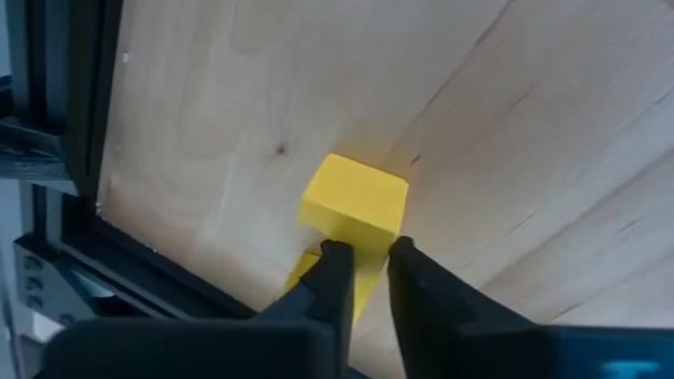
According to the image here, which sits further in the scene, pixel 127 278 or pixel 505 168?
pixel 127 278

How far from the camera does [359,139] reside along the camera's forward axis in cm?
11.3

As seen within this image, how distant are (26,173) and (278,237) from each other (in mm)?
96

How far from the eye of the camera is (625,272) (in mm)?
110

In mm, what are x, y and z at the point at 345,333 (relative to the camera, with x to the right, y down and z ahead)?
(2, 30, 73)

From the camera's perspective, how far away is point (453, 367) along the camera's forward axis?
5.6 cm

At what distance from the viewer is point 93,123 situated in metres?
0.135

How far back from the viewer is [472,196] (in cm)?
11.2

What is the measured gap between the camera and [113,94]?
0.133m

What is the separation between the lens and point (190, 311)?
17.2cm

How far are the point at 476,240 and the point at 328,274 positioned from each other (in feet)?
0.216

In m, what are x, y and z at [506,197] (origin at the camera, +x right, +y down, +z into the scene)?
(0.053, 0.003, 0.109)

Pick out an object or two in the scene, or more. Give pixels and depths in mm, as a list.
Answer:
- table [551,158]: 99 mm
- yellow block [353,199]: 101 mm

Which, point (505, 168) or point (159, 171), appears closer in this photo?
point (505, 168)

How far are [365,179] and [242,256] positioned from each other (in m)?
0.080

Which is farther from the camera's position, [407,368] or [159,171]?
[159,171]

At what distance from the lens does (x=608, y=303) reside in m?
0.117
